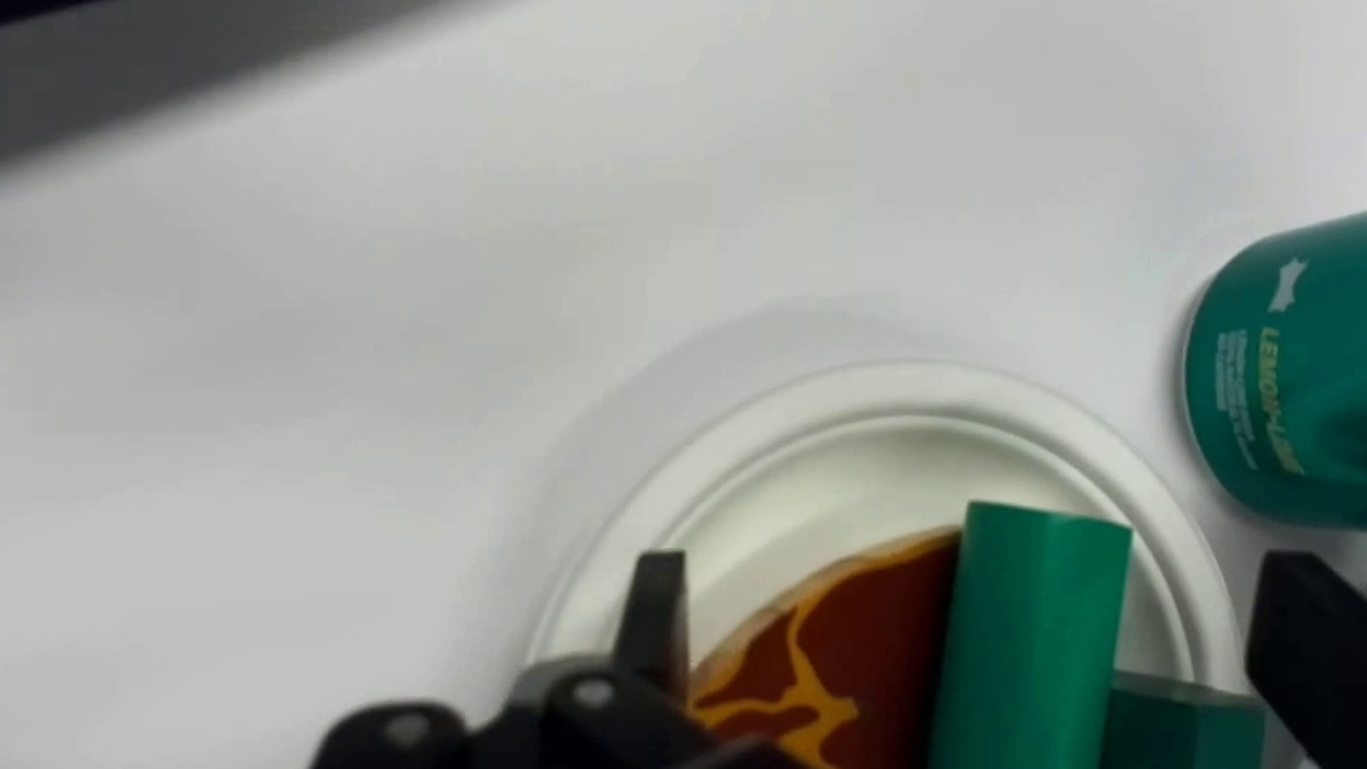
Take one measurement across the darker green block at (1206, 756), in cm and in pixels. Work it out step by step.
True size ≈ 3.0 cm
Opposite edges: (1104, 744), (1264, 764)
Size in the image = √((1264 - 1104)² + (764 - 744)²) = 161 px
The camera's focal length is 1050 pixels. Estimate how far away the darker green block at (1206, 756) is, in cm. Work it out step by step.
Distance from the camera = focal length × true size / size in the image = 1050 × 3.0 / 161 = 19.6 cm
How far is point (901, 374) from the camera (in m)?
0.198
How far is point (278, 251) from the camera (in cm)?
17.7
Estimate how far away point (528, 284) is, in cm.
19.0
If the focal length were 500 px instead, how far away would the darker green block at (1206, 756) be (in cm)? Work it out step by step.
Distance from the camera = focal length × true size / size in the image = 500 × 3.0 / 161 = 9.3 cm
